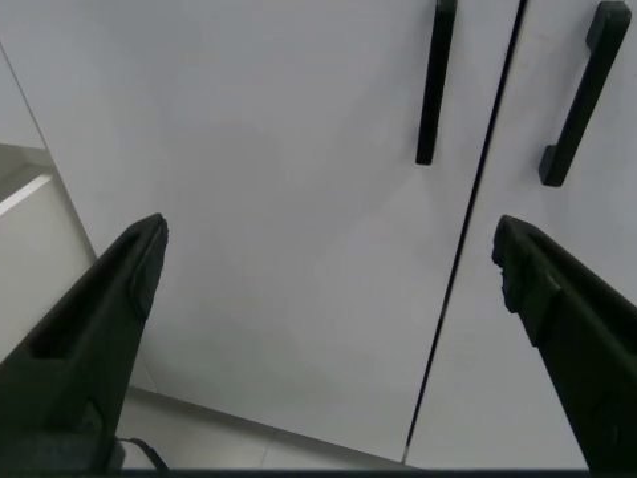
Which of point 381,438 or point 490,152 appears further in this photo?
point 381,438

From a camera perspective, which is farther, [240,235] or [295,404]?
[295,404]

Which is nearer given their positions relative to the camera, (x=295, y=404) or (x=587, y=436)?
(x=587, y=436)

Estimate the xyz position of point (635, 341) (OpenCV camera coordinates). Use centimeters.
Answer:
(5.9, 1.9, 8.2)

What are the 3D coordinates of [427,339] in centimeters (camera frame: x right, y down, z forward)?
(10.7, 9.9, 42.7)

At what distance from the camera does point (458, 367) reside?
0.443m

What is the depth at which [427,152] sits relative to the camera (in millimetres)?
281

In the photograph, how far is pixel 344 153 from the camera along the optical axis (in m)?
0.322

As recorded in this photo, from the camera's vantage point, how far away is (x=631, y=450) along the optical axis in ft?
0.236

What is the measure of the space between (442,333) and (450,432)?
7.12 inches

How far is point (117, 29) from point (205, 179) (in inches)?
5.13

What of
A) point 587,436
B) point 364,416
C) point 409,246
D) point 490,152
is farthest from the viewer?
point 364,416

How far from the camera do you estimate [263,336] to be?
0.494 metres

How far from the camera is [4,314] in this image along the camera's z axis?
40.9 centimetres

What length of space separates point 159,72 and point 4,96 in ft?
0.578

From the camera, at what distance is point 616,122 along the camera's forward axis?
26.5 cm

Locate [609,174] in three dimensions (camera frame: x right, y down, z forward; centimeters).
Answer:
(19.0, -4.2, 28.6)

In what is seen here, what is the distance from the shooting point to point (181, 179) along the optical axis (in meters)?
0.380

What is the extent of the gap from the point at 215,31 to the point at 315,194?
0.140 m

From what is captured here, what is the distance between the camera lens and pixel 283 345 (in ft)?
1.626

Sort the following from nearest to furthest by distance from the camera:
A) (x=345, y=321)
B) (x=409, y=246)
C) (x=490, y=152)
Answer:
(x=490, y=152), (x=409, y=246), (x=345, y=321)

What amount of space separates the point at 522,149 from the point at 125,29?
0.953 ft

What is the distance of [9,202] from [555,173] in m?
0.472
